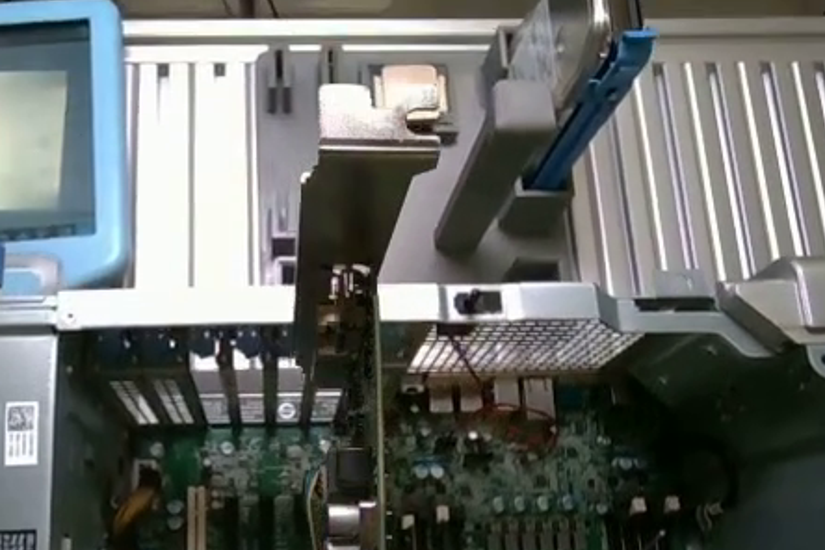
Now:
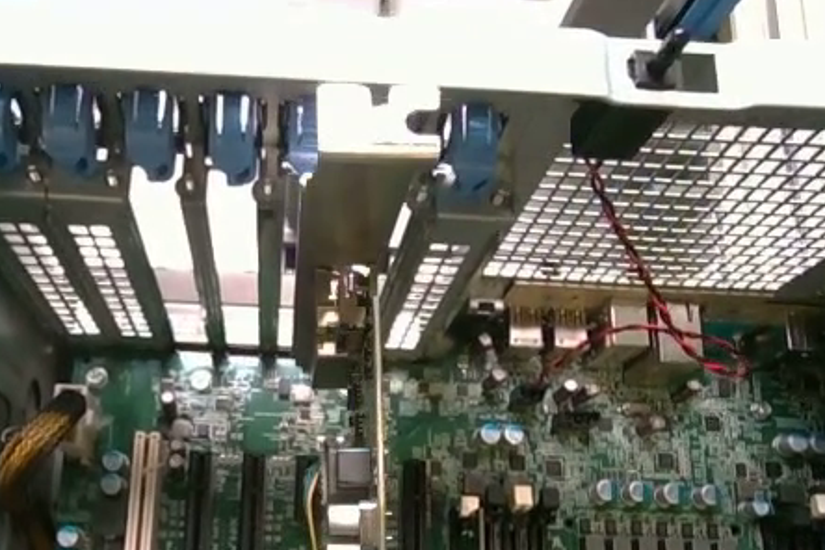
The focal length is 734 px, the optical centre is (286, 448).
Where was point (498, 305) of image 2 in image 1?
[420, 388]
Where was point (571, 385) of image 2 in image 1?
[473, 435]
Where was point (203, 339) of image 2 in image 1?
[226, 419]
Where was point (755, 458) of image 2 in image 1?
[600, 474]
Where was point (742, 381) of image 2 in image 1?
[591, 422]
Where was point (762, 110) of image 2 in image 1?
[526, 320]
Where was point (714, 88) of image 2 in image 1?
[500, 310]
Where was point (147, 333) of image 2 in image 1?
[190, 421]
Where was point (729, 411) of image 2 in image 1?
[583, 443]
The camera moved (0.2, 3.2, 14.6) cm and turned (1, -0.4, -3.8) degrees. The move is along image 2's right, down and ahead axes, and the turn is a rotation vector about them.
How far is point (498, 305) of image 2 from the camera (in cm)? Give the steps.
Same point in image 1: (420, 388)
Lens distortion: small
Corrected for the turn = (420, 388) rotated by (-1, 0.4, 3.8) degrees = (428, 410)
Shift in y = 410 − 305 = 105 px
Pixels from centre = 410 − 448 = -38 px
Depth = (focal length × move down − pixels from centre × move ahead) / shift = (734 × 3.2 − (-38) × 14.6) / 105 = (2348.8 − (-554.8)) / 105 = 2903.6 / 105 = 27.7 cm
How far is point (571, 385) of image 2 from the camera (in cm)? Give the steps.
Same point in image 1: (473, 435)
Lens distortion: small
Corrected for the turn = (473, 435) rotated by (-1, 0.4, 3.8) degrees = (478, 460)
Shift in x = 478 − 571 = -93 px
Pixels from centre = 478 − 286 = 192 px
Depth = (focal length × move right − pixels from centre × move ahead) / shift = (734 × 0.2 − 192 × 14.6) / (-93) = (146.8 − 2803.2) / (-93) = -2656.4 / (-93) = 28.6 cm
